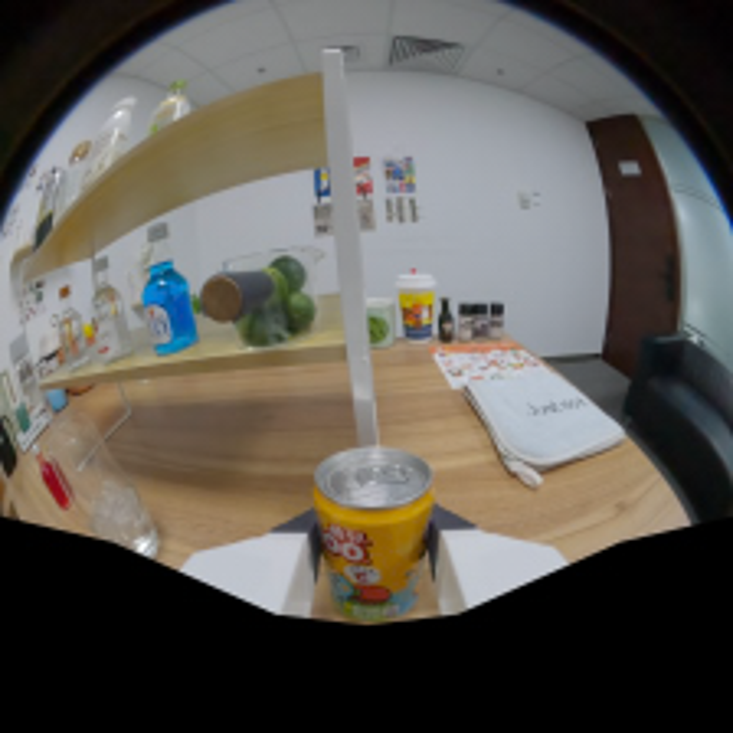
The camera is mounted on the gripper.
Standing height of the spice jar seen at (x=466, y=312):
8.0 centimetres
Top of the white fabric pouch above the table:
2.3 centimetres
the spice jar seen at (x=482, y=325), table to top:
7.9 centimetres
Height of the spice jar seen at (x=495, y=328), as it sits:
7.8 centimetres
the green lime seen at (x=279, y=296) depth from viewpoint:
15.0 centimetres
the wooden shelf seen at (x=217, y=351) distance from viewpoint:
16.5 centimetres
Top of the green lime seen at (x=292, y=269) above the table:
20.8 centimetres
